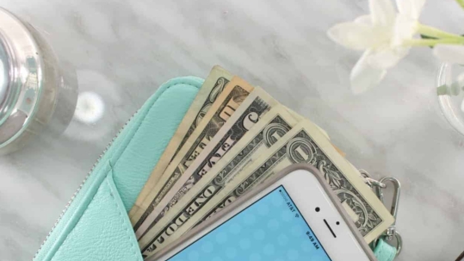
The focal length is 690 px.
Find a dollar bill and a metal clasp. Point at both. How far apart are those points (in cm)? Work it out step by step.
Dollar bill: pixel (273, 164), depth: about 34.8 cm
Metal clasp: pixel (394, 206), depth: about 37.4 cm
Difference across the image: about 7.0 cm
Depth difference = 37.4 - 34.8 = 2.6 cm
Distance = sqrt(difference across the image^2 + depth difference^2) = sqrt(7.0^2 + 2.6^2) = 7.5 cm
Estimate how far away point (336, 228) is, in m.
0.338
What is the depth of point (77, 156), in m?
0.389
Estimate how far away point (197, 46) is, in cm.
38.4
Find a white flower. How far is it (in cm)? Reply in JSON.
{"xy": [381, 30], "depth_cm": 24.5}
